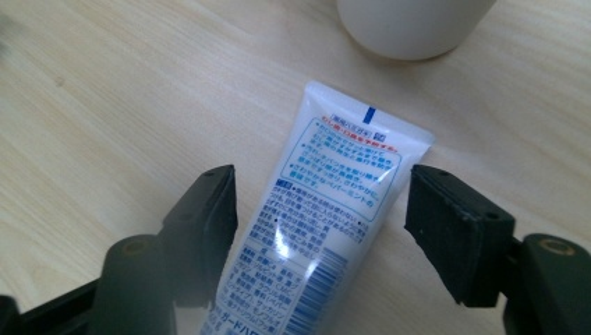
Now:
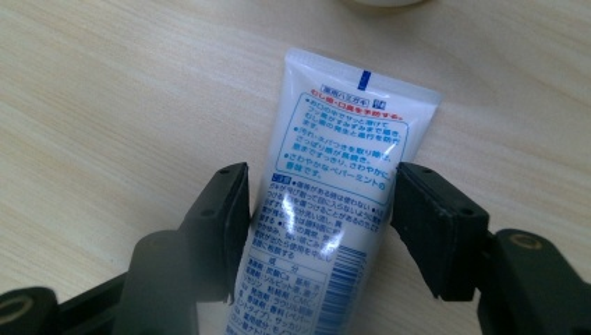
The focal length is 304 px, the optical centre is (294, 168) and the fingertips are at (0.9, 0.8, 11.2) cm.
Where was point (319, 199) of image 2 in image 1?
[313, 206]
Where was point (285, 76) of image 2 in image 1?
[302, 102]
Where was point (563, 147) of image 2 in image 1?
[541, 200]
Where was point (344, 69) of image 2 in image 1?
[354, 103]
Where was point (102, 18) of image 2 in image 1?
[161, 37]
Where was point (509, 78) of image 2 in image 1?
[497, 133]
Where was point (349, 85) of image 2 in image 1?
[355, 118]
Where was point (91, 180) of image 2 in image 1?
[122, 166]
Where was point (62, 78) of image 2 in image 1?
[117, 79]
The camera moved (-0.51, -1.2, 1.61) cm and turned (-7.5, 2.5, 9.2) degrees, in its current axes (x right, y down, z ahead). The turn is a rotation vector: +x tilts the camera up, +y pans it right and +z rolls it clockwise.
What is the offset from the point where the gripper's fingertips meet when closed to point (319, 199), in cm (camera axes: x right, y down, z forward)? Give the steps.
Same point in image 1: (313, 206)
Lens distortion: small
Corrected for the turn = (313, 206) rotated by (7.5, -2.5, -9.2) degrees = (302, 164)
Parallax in y = 164 − 199 = -35 px
Pixels from centre = 164 − 168 = -4 px
Depth = (focal length × move down − pixels from centre × move ahead) / parallax = (304 × (-1.2) − (-4) × 1.61) / (-35) = (-364.8 − (-6.44)) / (-35) = -358.36 / (-35) = 10.2 cm
Right of the camera = (x − centre x) × depth / focal length = (319 − 294) × 10.2 / 304 = 0.8 cm
Down from the camera = (y − centre y) × depth / focal length = (199 − 168) × 10.2 / 304 = 1.0 cm
From the fingertips = (right, down, depth) − fingertips = (0.8, 1.0, 10.2) − (0.9, 0.8, 11.2) = (-0.1, 0.2, -1.0) cm
Between the fingers? yes
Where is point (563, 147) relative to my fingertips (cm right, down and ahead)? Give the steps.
Same point in image 1: (541, 200)
Lens distortion: small
Corrected for the turn = (541, 200) rotated by (7.5, -2.5, -9.2) degrees = (519, 122)
Parallax in x = 519 − 563 = -44 px
Pixels from centre = 519 − 294 = 225 px
Depth = (focal length × move right − pixels from centre × move ahead) / parallax = (304 × (-0.51) − 225 × 1.61) / (-44) = (-155.04 − 362.25) / (-44) = -517.29 / (-44) = 11.8 cm
Right of the camera ≈ 10.6 cm
Down from the camera ≈ -0.8 cm
From the fingertips = (right, down, depth) − fingertips = (10.6, -0.8, 11.8) − (0.9, 0.8, 11.2) = (9.7, -1.6, 0.6) cm
Between the fingers? no
